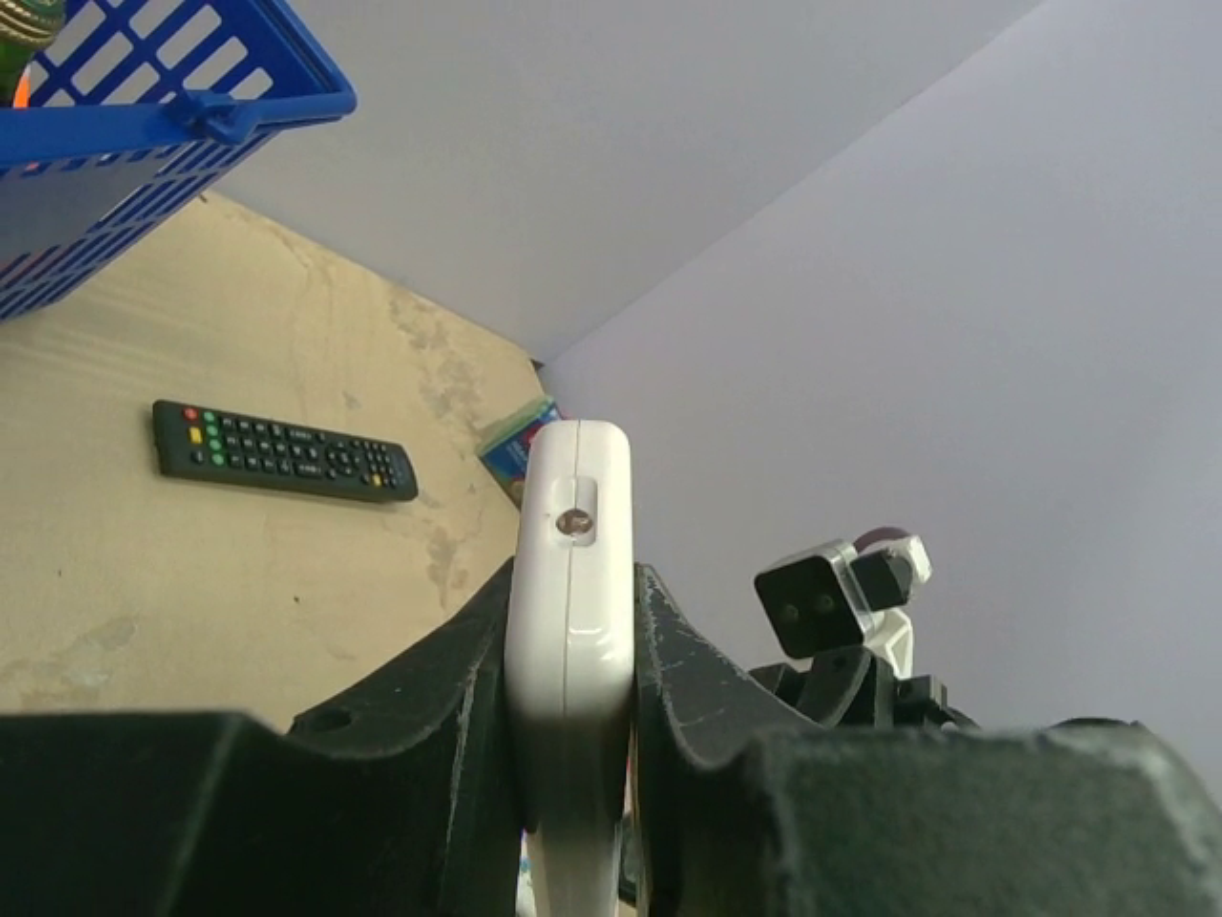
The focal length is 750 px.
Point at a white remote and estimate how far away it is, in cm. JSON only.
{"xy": [569, 597], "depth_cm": 9.7}
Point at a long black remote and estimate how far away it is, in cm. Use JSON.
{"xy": [205, 444], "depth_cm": 42.6}
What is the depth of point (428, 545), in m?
0.57
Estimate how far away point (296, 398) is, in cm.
53.6
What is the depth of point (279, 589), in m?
0.44
